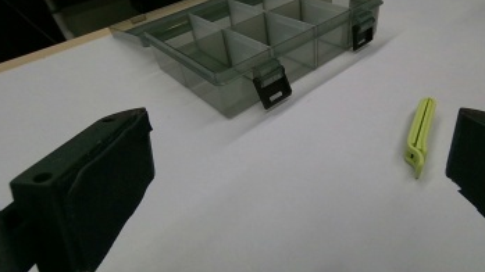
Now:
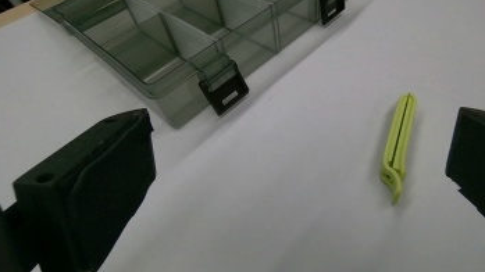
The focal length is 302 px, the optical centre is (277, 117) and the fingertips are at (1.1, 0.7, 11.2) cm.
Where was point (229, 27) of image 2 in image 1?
[277, 43]
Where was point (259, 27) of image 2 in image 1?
[303, 42]
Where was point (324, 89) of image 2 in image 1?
[355, 96]
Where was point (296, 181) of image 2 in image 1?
[332, 159]
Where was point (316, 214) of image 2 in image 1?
[349, 183]
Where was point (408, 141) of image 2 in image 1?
[428, 131]
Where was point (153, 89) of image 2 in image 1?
[219, 77]
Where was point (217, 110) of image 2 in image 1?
[265, 104]
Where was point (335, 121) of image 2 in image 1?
[365, 118]
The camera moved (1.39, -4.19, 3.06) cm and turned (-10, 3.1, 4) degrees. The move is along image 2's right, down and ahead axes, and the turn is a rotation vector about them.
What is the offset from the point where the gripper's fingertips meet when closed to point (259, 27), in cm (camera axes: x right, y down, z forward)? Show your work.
In image 1: (303, 42)
Lens distortion: small
Without the rotation = (303, 42) rotated by (10, -3.1, -4) degrees = (280, -18)
Disparity in y = -18 - 27 = -45 px
Pixels from centre = -18 - 117 = -135 px
Depth = (focal length × move down - pixels from centre × move ahead) / disparity = (302 × (-4.19) - (-135) × 3.06) / (-45) = (-1265.38 - (-413.1)) / (-45) = -852.28 / (-45) = 18.9 cm
Right of the camera = (x - centre x) × depth / focal length = (259 - 277) × 18.9 / 302 = -1.1 cm
Down from the camera = (y - centre y) × depth / focal length = (27 - 117) × 18.9 / 302 = -5.6 cm
From the fingertips = (right, down, depth) - fingertips = (-1.1, -5.6, 18.9) - (1.1, 0.7, 11.2) = (-2.2, -6.3, 7.7) cm
Between the fingers? no
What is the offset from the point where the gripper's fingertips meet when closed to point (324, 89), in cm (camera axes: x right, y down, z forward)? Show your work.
In image 1: (355, 96)
Lens distortion: small
Without the rotation = (355, 96) rotated by (10, -3.1, -4) degrees = (336, 37)
Disparity in y = 37 - 89 = -52 px
Pixels from centre = 37 - 117 = -80 px
Depth = (focal length × move down - pixels from centre × move ahead) / disparity = (302 × (-4.19) - (-80) × 3.06) / (-52) = (-1265.38 - (-244.8)) / (-52) = -1020.58 / (-52) = 19.6 cm
Right of the camera = (x - centre x) × depth / focal length = (324 - 277) × 19.6 / 302 = 3.1 cm
Down from the camera = (y - centre y) × depth / focal length = (89 - 117) × 19.6 / 302 = -1.8 cm
From the fingertips = (right, down, depth) - fingertips = (3.1, -1.8, 19.6) - (1.1, 0.7, 11.2) = (2.0, -2.5, 8.4) cm
Between the fingers? no
